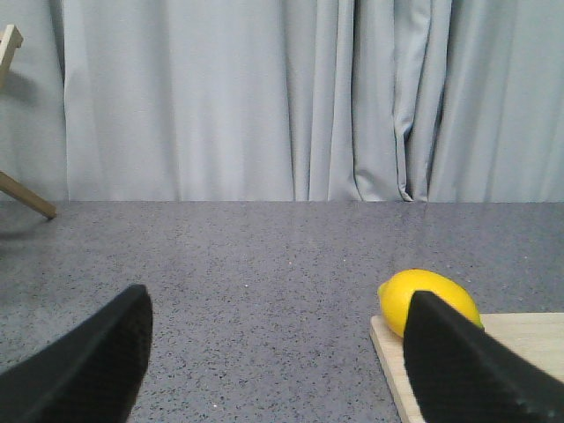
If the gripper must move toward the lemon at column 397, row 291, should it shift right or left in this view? Right.
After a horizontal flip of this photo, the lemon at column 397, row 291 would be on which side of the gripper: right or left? Left.
